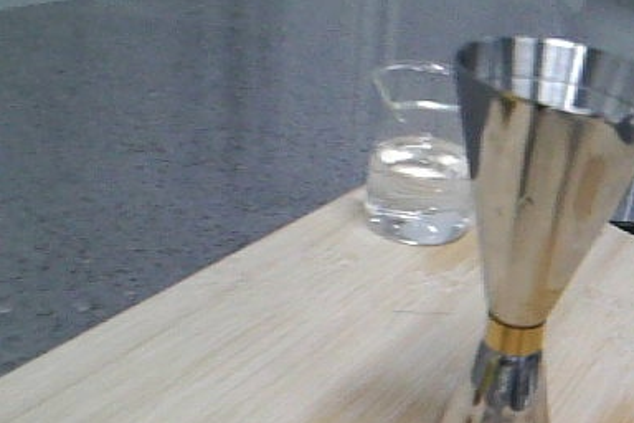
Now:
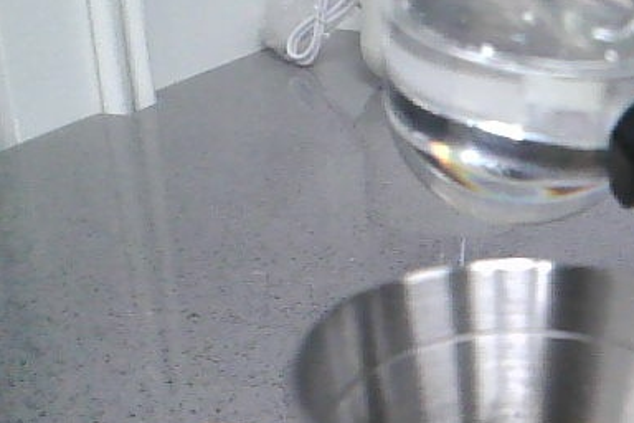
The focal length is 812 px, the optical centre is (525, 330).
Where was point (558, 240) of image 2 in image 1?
out of view
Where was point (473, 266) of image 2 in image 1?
moved
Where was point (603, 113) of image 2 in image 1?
out of view
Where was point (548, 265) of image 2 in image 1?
moved
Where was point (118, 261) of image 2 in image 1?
[362, 57]
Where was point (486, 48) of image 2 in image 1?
out of view
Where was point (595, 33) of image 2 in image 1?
out of view
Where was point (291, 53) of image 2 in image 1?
out of view
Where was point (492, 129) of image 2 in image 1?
out of view
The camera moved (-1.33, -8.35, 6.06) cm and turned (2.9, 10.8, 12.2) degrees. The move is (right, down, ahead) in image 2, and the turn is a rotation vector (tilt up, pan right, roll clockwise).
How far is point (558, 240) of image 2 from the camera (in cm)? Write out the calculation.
In image 1: out of view, so can't triangulate
Estimated depth: about 59.3 cm
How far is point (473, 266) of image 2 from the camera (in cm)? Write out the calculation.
In image 1: it moved, so can't triangulate
Estimated depth: about 11.9 cm
